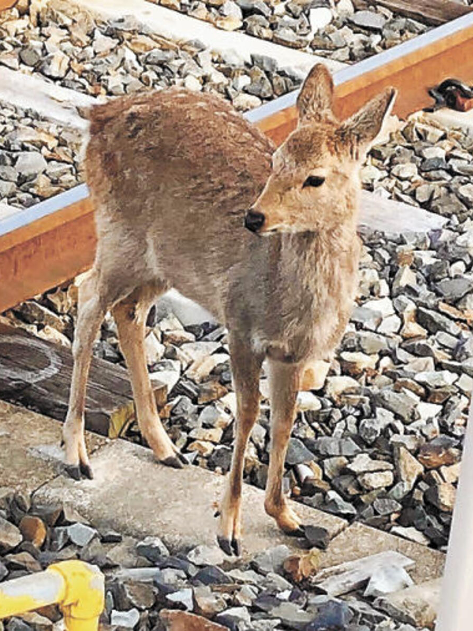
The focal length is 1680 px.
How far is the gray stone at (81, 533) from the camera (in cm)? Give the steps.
Endpoints: (66, 532), (96, 532)
Physical size ~ 6.4 cm
Size in the image = 96 - 66 = 30 px
Distance = focal length * physical size / size in the image = 1680 * 6.4 / 30 = 358.4 cm
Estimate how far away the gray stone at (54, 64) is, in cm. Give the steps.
Endpoints: (61, 51), (49, 78)
Physical size ~ 10.3 cm
Size in the image = sqrt((61 - 49)**2 + (78 - 51)**2) = 30 px
Distance = focal length * physical size / size in the image = 1680 * 10.3 / 30 = 576.8 cm
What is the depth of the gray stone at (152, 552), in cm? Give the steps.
Endpoints: (144, 538), (161, 563)
Physical size ~ 6.3 cm
Size in the image = sqrt((161 - 144)**2 + (563 - 538)**2) = 30 px
Distance = focal length * physical size / size in the image = 1680 * 6.3 / 30 = 352.8 cm
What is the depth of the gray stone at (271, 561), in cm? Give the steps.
Endpoints: (253, 568), (291, 551)
Physical size ~ 8.7 cm
Size in the image = sqrt((291 - 253)**2 + (568 - 551)**2) = 42 px
Distance = focal length * physical size / size in the image = 1680 * 8.7 / 42 = 348.0 cm
